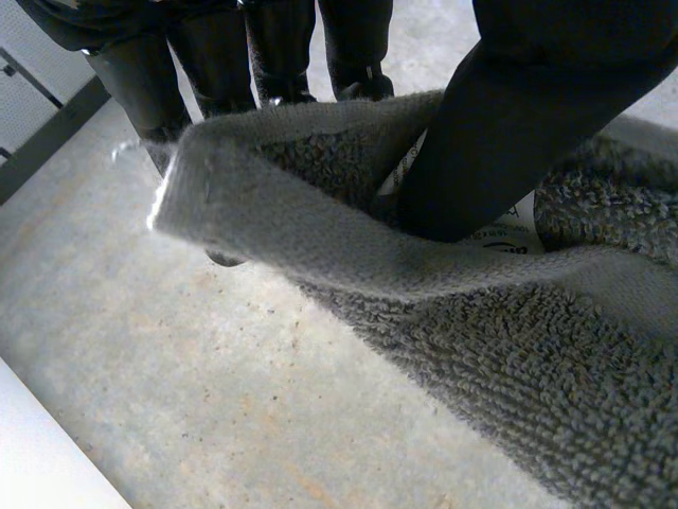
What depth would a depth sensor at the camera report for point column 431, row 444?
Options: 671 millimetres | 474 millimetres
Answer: 671 millimetres
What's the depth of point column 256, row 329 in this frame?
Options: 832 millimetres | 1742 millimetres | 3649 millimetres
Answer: 832 millimetres
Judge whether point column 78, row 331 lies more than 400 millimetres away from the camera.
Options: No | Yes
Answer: Yes
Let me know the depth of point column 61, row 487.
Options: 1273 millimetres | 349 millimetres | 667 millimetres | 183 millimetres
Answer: 667 millimetres
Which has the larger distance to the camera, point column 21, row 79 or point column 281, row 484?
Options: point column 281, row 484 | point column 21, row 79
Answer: point column 21, row 79
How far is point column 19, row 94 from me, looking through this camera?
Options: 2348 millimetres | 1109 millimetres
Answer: 1109 millimetres
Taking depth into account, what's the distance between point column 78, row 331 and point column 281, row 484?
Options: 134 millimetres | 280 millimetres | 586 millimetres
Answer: 586 millimetres
